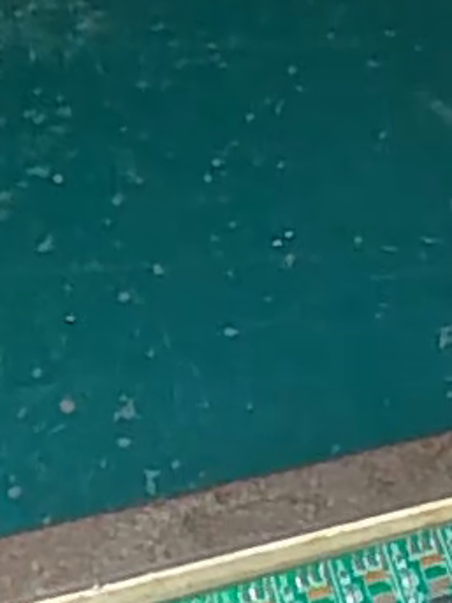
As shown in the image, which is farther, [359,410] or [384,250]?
[384,250]

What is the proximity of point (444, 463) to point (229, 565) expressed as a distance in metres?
0.050

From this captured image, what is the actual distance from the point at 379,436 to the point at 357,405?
11 millimetres

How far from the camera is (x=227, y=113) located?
34.3 cm

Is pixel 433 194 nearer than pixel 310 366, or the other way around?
pixel 310 366

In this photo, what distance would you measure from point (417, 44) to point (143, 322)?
15.4 centimetres

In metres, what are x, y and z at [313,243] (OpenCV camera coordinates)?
(0.026, -0.017, 0.301)

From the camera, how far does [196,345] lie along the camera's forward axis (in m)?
0.278

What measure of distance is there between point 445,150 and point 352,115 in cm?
3.4

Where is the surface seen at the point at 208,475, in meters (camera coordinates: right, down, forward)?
(-0.004, 0.043, 0.251)

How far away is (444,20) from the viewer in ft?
1.217

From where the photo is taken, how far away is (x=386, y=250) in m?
0.297

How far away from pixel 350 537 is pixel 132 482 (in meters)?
0.065

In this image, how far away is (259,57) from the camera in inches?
14.40

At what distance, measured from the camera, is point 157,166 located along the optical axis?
0.329 metres

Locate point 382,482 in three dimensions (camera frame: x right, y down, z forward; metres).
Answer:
(0.033, 0.038, 0.212)

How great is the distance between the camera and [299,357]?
0.893ft

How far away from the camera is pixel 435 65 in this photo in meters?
0.352

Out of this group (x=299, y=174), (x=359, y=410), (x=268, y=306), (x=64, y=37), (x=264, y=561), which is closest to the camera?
(x=264, y=561)

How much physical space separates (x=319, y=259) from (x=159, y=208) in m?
0.052

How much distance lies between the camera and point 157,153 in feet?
1.094

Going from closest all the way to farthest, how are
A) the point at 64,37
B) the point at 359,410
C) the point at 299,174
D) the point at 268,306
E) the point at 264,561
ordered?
the point at 264,561
the point at 359,410
the point at 268,306
the point at 299,174
the point at 64,37
